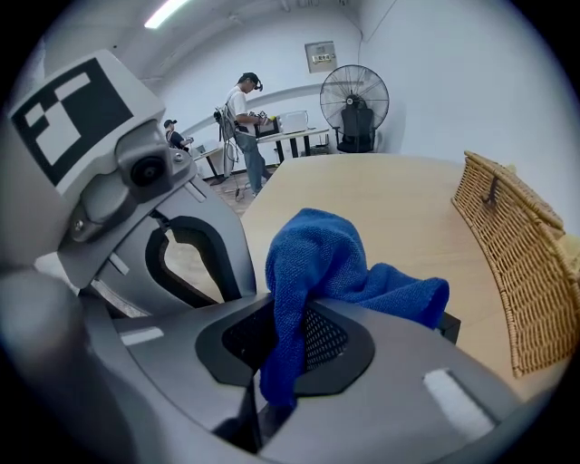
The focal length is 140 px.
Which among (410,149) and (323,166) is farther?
(410,149)

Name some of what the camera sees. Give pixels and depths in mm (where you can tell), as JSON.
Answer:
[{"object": "white wall", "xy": [434, 72]}, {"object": "pedestal fan", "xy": [355, 108], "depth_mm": 1231}, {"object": "lit ceiling strip light", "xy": [167, 13]}]

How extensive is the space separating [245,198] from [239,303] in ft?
6.74

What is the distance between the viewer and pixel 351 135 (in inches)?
62.27

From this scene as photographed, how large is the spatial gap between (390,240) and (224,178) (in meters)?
3.51

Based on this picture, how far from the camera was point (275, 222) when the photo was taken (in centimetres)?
21.4

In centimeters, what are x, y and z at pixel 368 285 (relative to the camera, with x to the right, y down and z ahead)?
(6.7, 5.0, 10.5)

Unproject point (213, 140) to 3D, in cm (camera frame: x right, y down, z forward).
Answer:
(-162.8, -181.8, 235.1)

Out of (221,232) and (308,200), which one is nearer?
(221,232)

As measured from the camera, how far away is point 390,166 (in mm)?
314

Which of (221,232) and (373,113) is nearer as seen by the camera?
(221,232)

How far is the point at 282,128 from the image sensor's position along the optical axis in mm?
1368

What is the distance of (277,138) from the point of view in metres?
1.36

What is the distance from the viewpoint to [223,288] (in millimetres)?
85

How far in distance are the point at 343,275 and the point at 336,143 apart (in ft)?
8.61

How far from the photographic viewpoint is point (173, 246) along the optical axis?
150.2cm

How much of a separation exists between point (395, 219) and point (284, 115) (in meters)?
1.66

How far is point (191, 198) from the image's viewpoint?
0.246 feet
